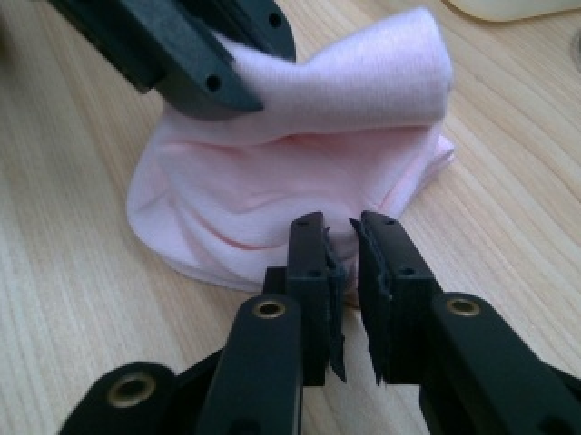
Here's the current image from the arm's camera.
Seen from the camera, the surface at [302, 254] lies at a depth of 72 millimetres.
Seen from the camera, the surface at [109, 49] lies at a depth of 76 millimetres.
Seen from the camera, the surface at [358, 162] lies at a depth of 100 millimetres.
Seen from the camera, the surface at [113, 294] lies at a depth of 112 millimetres.
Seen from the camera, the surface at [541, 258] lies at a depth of 128 millimetres.
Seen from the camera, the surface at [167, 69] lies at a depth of 78 millimetres.
